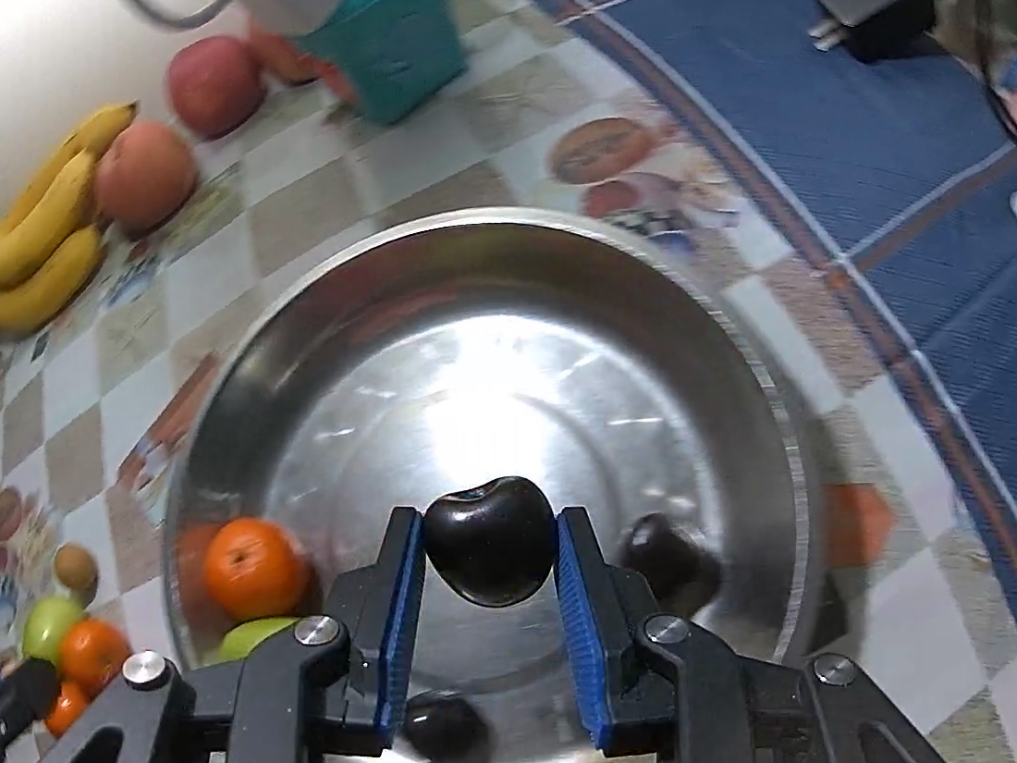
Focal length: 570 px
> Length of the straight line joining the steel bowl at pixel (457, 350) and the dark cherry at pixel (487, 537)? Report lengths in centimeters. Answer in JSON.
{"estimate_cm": 12.5}
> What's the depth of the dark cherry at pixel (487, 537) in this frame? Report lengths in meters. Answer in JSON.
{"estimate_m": 0.113}
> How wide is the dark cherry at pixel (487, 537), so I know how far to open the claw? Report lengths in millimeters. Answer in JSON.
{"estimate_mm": 28}
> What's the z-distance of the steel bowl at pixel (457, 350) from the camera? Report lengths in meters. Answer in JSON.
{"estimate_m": 0.229}
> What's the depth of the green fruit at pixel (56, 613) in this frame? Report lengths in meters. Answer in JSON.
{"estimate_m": 0.213}
